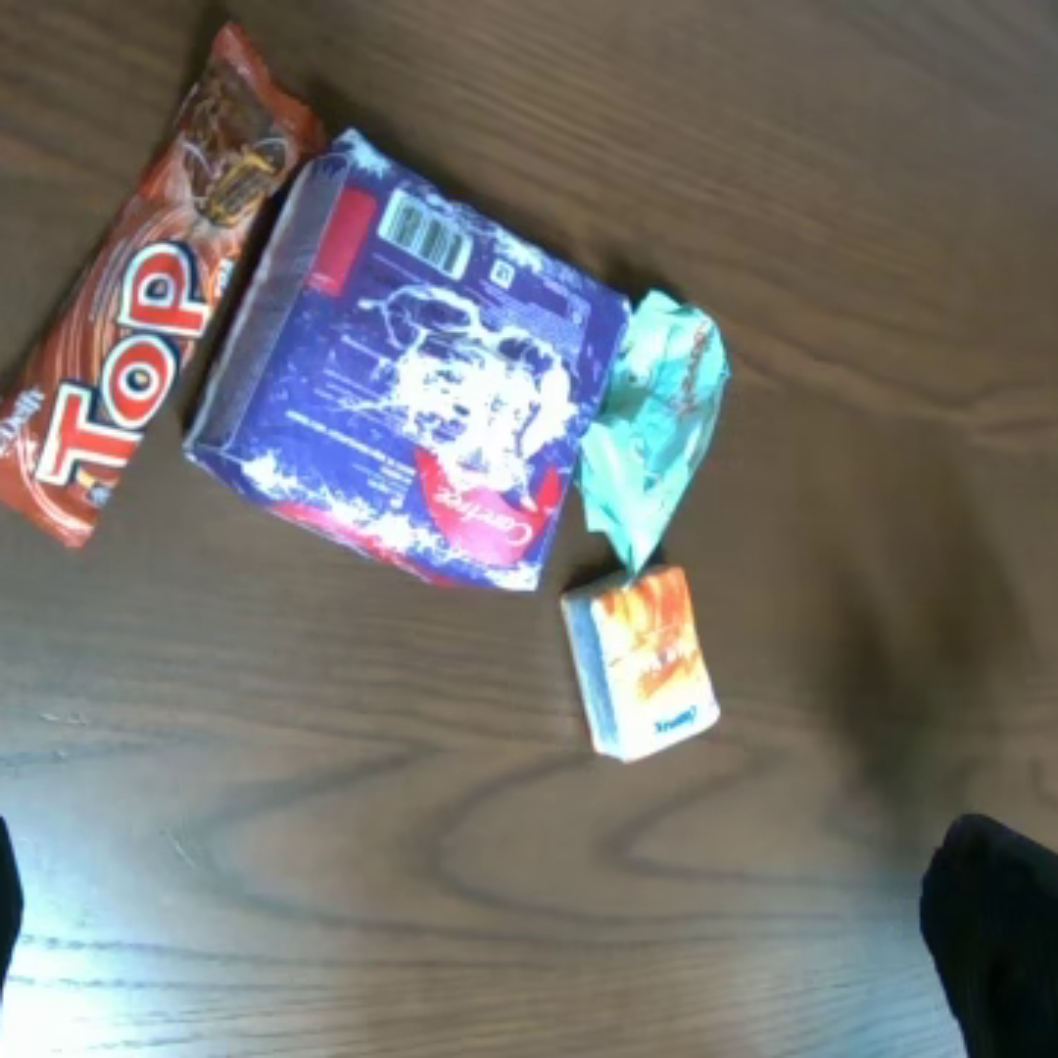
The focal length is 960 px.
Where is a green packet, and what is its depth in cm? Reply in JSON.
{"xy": [648, 436], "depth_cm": 38.3}
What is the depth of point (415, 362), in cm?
31.9
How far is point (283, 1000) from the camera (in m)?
0.37
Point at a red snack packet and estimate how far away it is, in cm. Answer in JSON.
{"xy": [45, 454], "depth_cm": 30.2}
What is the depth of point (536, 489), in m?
0.34
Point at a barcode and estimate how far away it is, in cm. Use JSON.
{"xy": [412, 230], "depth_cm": 31.7}
